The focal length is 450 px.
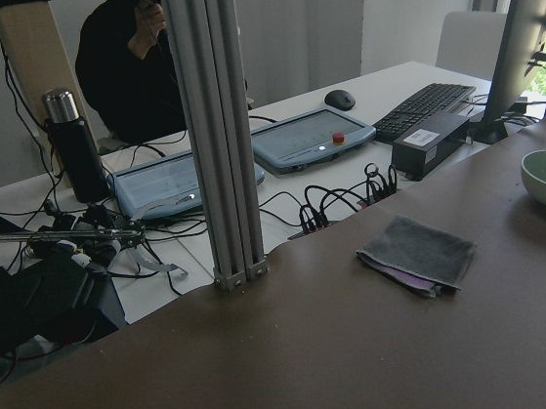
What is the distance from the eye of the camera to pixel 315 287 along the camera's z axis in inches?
21.26

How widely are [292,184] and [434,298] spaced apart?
0.432m

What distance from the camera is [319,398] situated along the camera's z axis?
1.401 ft

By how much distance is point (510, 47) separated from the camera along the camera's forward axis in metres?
0.836

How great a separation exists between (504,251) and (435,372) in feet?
0.745

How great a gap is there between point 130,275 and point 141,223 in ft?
0.384

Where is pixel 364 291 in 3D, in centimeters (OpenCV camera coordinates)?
(10.9, 10.3, 53.5)

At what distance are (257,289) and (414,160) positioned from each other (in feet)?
1.583

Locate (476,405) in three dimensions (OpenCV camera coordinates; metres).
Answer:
(0.186, 0.184, 0.409)

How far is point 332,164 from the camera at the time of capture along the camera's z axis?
92.2 cm

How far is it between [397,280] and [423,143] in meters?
0.410

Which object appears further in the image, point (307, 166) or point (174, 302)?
point (307, 166)

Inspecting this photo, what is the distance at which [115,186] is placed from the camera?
907 mm

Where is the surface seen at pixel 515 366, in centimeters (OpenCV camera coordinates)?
(23.8, 16.0, 44.0)

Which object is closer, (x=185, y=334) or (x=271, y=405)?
(x=271, y=405)

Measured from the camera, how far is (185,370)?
460 mm

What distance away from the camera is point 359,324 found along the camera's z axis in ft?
1.631

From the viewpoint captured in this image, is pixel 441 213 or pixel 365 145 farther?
pixel 365 145

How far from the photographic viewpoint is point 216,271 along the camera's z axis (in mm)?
519

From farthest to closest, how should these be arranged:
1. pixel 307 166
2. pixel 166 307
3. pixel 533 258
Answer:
1. pixel 307 166
2. pixel 533 258
3. pixel 166 307

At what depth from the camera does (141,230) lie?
72.4cm

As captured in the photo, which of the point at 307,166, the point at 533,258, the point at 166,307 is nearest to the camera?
the point at 166,307

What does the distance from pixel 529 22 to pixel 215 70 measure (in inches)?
28.51
